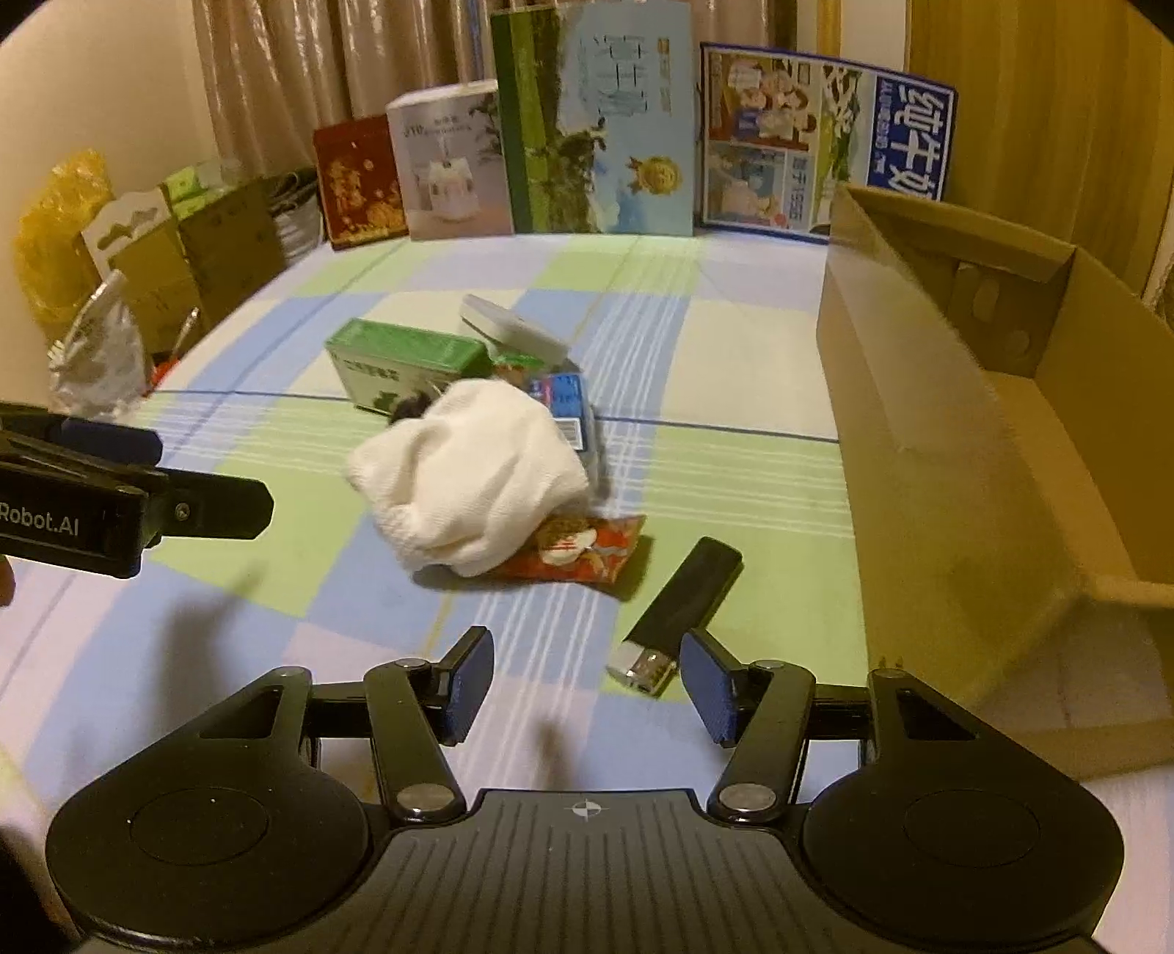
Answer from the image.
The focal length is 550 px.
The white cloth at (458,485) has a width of 9.0 cm.
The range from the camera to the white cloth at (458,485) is 22.6 cm.
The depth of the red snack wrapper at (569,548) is 23.8 cm.
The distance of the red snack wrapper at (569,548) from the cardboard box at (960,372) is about 16.9 cm.
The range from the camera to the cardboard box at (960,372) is 13.3 cm.
